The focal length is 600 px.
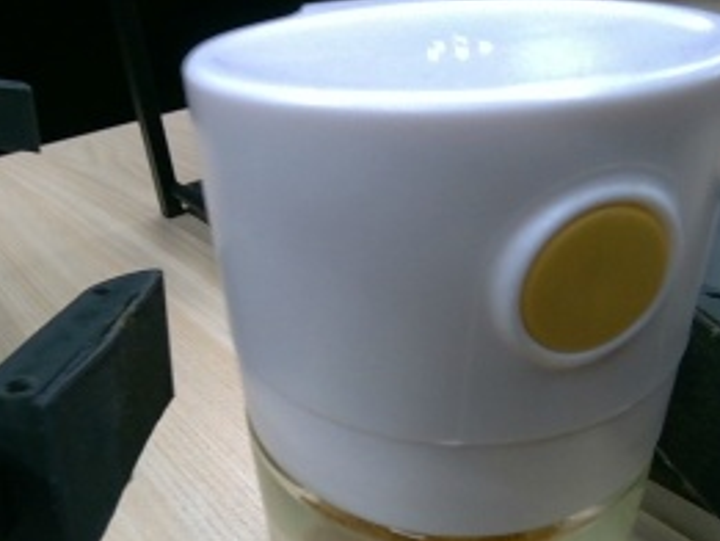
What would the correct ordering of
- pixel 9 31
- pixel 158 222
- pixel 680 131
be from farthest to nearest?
1. pixel 9 31
2. pixel 158 222
3. pixel 680 131

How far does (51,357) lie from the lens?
7.1 cm

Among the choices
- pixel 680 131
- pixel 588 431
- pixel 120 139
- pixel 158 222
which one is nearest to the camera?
pixel 680 131

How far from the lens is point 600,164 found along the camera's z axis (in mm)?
49

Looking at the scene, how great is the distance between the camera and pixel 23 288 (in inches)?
11.20

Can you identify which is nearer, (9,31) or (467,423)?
(467,423)

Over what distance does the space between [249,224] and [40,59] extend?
1064 millimetres

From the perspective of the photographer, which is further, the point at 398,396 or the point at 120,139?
the point at 120,139

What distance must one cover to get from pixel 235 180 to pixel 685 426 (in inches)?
2.65

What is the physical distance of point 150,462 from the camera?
190 millimetres

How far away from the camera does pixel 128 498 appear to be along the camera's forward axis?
0.587 feet

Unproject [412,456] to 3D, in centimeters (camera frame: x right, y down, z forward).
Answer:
(0.6, 2.0, 6.5)

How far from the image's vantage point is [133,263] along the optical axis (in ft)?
0.988

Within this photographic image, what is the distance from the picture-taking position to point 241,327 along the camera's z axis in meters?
0.072

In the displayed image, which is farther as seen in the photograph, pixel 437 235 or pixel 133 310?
pixel 133 310

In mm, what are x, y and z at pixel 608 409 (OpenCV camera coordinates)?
(27, 15, 66)

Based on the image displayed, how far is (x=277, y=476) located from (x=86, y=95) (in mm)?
1095

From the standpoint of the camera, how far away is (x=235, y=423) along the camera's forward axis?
0.204 meters

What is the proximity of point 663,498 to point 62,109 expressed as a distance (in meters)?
1.067

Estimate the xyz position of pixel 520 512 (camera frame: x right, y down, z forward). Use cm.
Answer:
(1.8, 2.8, 6.9)

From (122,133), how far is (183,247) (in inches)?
8.80

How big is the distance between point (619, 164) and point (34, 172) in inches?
17.75

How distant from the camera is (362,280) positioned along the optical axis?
55 millimetres
